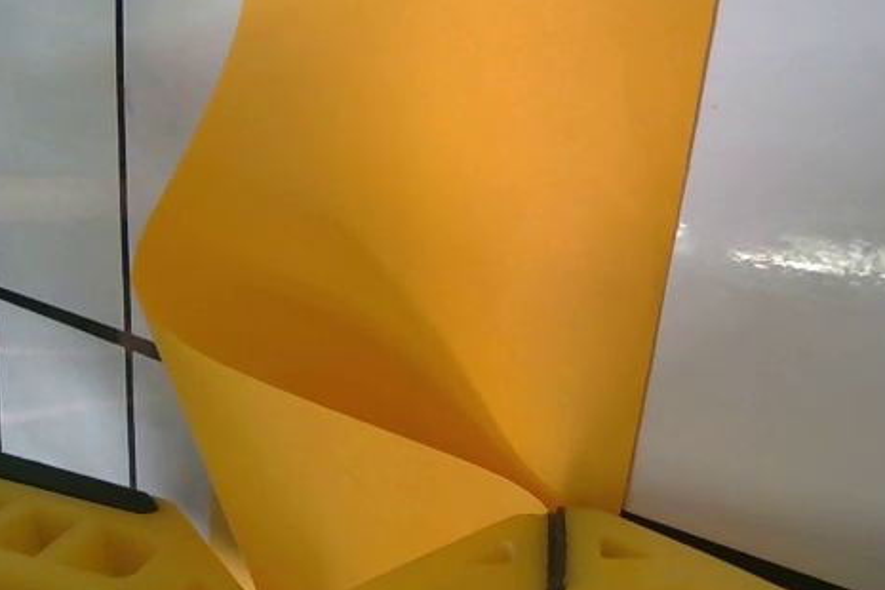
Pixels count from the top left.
**Question:** Is the gripper's aim off the thin orange-yellow paper sheet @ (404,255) by no more than 2 cm?
a. No
b. Yes
**Answer:** a

**Question:** Given the gripper's current pointing direction, how far ahead of the fingertips is the thin orange-yellow paper sheet?
a. 26.9 cm
b. 3.3 cm
c. 6.6 cm
d. 13.3 cm
**Answer:** b

